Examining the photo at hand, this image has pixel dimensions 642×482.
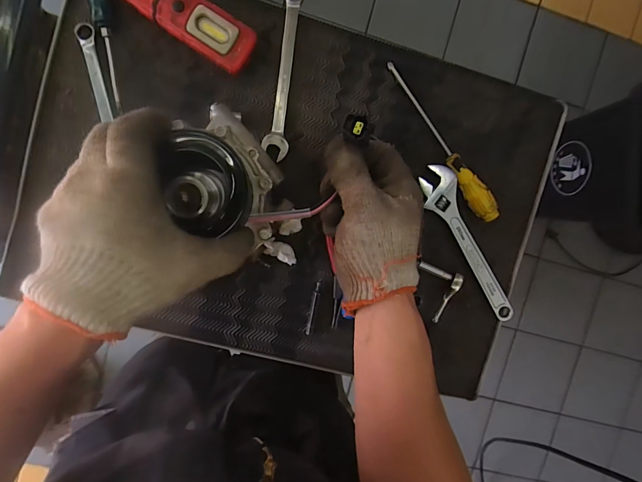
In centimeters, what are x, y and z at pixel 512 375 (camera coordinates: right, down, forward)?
(83.6, 58.5, 155.0)

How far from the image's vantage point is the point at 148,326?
47.2 cm

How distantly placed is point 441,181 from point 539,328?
1322 millimetres

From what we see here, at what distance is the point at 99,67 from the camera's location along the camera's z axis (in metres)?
0.434

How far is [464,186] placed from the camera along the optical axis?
1.594 feet

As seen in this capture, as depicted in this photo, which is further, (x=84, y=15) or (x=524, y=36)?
(x=524, y=36)

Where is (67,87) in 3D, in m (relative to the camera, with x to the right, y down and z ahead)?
(-0.313, -0.189, 0.439)

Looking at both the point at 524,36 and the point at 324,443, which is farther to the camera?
the point at 524,36

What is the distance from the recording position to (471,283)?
514 millimetres

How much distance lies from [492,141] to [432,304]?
0.248m

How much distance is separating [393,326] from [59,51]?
0.507 metres

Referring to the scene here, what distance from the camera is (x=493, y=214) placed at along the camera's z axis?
488 millimetres

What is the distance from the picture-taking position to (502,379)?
1.554 meters

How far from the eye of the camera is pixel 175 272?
24.3 cm

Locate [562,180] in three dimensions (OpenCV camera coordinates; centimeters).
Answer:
(74.5, -18.5, 109.6)

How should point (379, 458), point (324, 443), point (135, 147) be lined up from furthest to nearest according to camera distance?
point (324, 443)
point (379, 458)
point (135, 147)

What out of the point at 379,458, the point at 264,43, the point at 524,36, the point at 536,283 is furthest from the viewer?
the point at 536,283

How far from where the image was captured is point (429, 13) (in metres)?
1.312

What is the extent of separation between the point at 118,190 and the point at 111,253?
0.130 feet

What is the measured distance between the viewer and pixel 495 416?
5.248 feet

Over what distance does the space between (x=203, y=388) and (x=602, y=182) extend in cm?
127.4

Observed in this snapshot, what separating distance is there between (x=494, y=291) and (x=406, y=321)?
28.0cm

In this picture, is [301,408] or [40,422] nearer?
[40,422]
